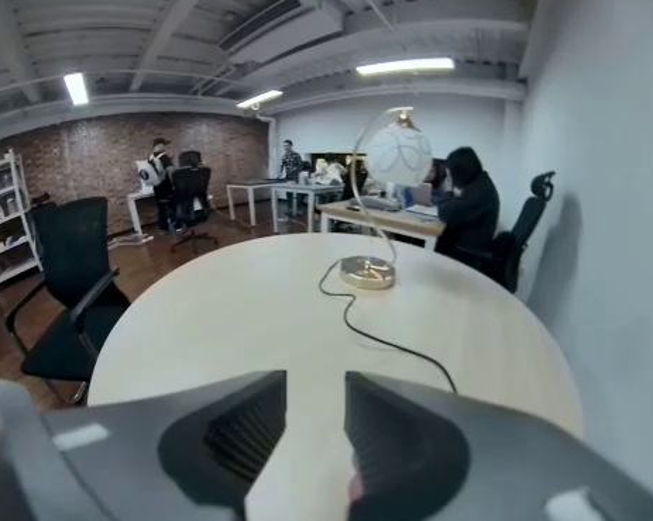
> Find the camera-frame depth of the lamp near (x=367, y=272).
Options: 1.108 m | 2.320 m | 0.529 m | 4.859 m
0.529 m
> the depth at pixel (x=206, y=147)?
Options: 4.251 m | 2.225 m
4.251 m
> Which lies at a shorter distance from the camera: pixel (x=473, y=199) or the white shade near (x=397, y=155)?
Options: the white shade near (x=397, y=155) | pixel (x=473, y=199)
the white shade near (x=397, y=155)
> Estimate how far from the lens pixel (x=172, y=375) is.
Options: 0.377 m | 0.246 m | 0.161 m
0.246 m
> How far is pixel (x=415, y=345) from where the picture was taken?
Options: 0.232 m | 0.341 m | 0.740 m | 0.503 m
0.341 m
